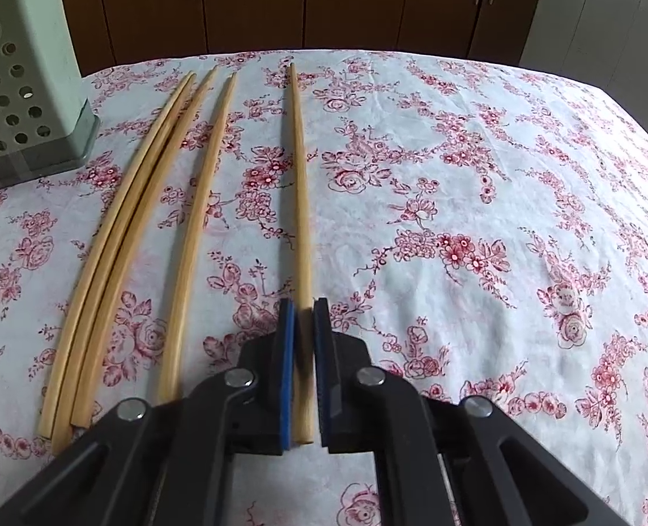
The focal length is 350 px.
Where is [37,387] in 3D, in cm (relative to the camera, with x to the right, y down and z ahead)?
(-11.5, 5.6, 10.0)

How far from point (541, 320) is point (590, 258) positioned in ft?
0.23

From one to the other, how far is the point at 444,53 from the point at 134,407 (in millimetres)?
1708

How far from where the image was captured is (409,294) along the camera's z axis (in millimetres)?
145

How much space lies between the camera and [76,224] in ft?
0.48

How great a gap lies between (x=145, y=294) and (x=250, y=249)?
5.0 cm

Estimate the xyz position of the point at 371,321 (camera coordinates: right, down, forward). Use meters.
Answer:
(0.019, 0.024, 0.137)

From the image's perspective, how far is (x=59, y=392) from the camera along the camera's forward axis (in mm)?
100

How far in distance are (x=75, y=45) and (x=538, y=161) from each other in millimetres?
1471

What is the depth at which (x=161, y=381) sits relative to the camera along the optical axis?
0.366ft

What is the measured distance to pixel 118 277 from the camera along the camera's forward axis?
132mm

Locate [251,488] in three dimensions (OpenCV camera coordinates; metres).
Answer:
(-0.023, 0.076, 0.097)

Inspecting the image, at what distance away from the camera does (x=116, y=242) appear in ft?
0.46

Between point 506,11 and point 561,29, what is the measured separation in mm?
287

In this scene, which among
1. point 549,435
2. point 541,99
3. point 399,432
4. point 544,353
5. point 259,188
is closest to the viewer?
point 399,432

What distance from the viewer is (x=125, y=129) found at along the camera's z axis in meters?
0.19

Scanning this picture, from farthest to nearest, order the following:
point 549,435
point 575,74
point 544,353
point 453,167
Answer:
point 575,74
point 453,167
point 544,353
point 549,435

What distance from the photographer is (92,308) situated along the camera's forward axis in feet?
0.39

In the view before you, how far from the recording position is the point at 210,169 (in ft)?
0.57

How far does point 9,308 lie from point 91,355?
0.200ft

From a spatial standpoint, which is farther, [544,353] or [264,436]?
[544,353]

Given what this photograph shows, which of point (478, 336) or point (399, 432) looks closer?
point (399, 432)

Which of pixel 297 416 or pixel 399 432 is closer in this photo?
pixel 399 432
